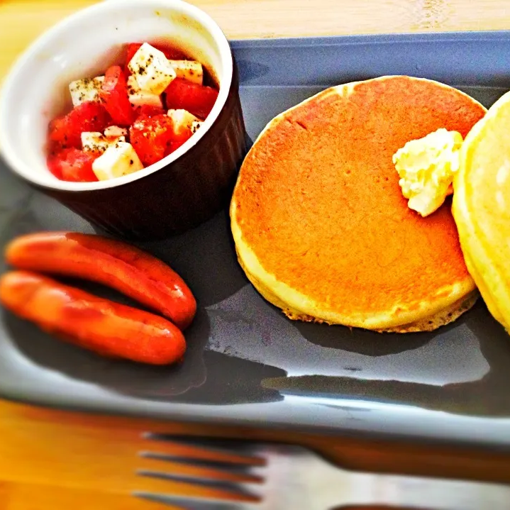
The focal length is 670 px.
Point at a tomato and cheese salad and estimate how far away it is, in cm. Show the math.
Pixel: (129, 115)
Edge pixels: (48, 166), (204, 69)
Size in pixels = √((204 − 48)² + (166 − 69)²) = 184 px
Actual size ≈ 7.0 cm
Depth = focal length × actual size / size in pixels = 670 × 7.0 / 184 = 25.5 cm
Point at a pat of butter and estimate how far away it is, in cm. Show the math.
Pixel: (428, 169)
Edge pixels: (413, 210), (443, 128)
Size in pixels = √((443 − 413)² + (210 − 128)²) = 87 px
Actual size ≈ 3.3 cm
Depth = focal length × actual size / size in pixels = 670 × 3.3 / 87 = 25.4 cm
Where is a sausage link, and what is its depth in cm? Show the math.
Pixel: (107, 269)
Edge pixels: (13, 239), (196, 303)
Size in pixels = √((196 − 13)² + (303 − 239)²) = 194 px
Actual size ≈ 7.4 cm
Depth = focal length × actual size / size in pixels = 670 × 7.4 / 194 = 25.6 cm
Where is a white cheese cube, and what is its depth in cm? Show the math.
Pixel: (117, 162)
Edge pixels: (93, 170), (137, 154)
Size in pixels = √((137 − 93)² + (170 − 154)²) = 47 px
Actual size ≈ 1.7 cm
Depth = focal length × actual size / size in pixels = 670 × 1.7 / 47 = 24.2 cm
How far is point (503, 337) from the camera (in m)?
0.248
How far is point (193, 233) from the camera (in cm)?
28.1
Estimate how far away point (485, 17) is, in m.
0.317
